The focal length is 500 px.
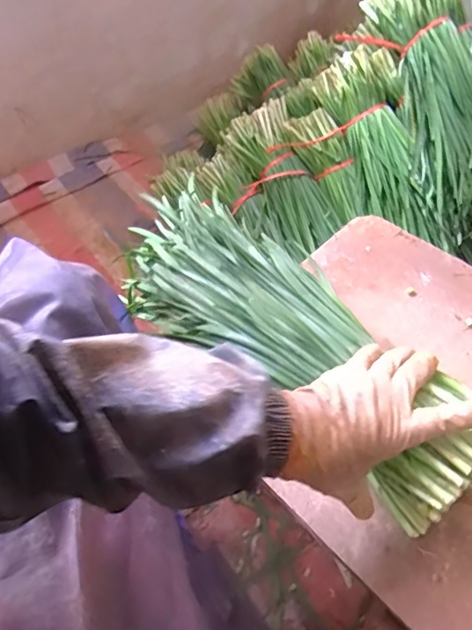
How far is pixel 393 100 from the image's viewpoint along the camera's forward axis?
921 millimetres

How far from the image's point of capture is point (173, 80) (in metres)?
1.528

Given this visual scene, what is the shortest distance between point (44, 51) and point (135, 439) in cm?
126.5

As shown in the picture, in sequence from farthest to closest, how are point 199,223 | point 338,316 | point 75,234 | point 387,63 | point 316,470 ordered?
point 75,234 → point 387,63 → point 199,223 → point 338,316 → point 316,470

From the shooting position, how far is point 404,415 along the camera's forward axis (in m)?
0.392

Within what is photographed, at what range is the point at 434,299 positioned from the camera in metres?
0.602

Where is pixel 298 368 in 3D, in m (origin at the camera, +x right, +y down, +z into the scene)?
(0.060, 0.050, 0.486)

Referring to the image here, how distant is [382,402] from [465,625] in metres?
0.187

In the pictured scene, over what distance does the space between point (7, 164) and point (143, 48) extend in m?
0.514

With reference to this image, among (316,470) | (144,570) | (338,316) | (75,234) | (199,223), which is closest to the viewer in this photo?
(316,470)

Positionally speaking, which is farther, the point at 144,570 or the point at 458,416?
the point at 144,570

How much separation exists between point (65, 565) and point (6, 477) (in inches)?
4.76

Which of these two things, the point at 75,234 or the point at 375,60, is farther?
the point at 75,234

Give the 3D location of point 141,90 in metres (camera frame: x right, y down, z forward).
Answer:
(-0.289, -0.686, 1.483)

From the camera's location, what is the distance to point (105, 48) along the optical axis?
1320mm

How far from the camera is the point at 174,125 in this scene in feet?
4.522

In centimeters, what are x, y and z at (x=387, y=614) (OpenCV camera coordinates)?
(19.8, 39.0, 69.1)

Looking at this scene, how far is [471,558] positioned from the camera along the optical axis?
439 mm

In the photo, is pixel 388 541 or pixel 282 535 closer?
pixel 388 541

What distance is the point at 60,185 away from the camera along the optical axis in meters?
1.308

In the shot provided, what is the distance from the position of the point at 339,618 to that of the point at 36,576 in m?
0.470

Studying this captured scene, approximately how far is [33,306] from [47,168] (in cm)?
108.0

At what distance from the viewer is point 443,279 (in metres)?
0.618
